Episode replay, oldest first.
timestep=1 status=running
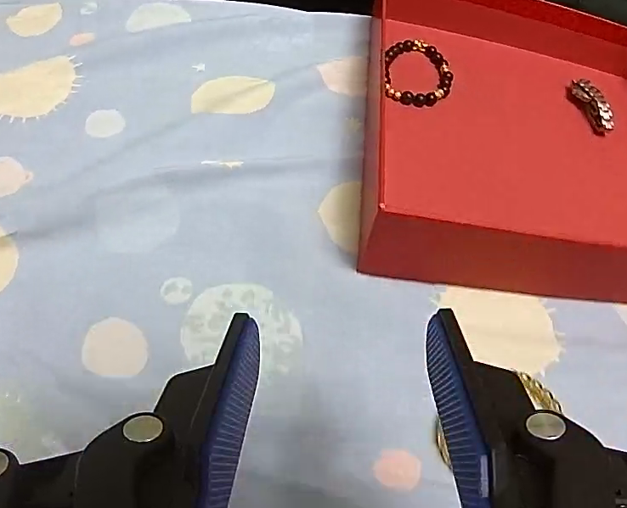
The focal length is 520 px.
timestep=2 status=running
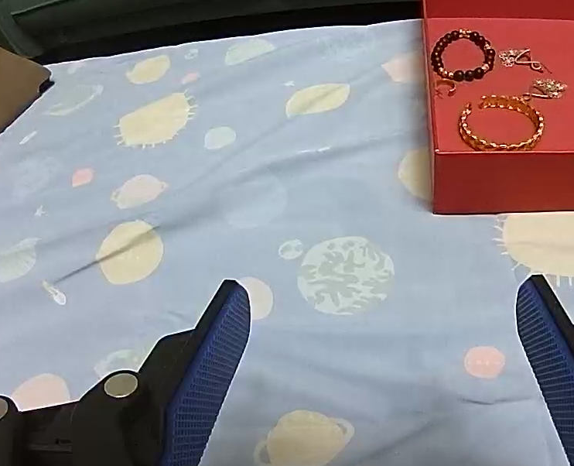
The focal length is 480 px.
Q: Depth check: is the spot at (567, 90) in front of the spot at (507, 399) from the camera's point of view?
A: No.
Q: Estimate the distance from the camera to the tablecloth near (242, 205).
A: 11.8 in.
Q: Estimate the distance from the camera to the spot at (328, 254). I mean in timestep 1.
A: 9.8 in.
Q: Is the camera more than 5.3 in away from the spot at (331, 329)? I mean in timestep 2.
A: Yes.
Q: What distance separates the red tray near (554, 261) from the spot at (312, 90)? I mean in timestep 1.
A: 7.0 in.
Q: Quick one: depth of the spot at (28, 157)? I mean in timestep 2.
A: 15.3 in.
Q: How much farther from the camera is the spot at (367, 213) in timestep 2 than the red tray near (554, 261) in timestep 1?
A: 2.1 in.
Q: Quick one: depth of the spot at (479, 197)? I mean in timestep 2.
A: 9.6 in.
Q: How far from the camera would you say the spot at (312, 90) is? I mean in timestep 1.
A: 12.4 in.
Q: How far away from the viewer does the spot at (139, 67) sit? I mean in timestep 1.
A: 12.2 in.
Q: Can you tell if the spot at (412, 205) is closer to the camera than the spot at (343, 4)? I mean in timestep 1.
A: Yes.
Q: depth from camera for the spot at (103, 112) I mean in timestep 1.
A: 11.2 in.
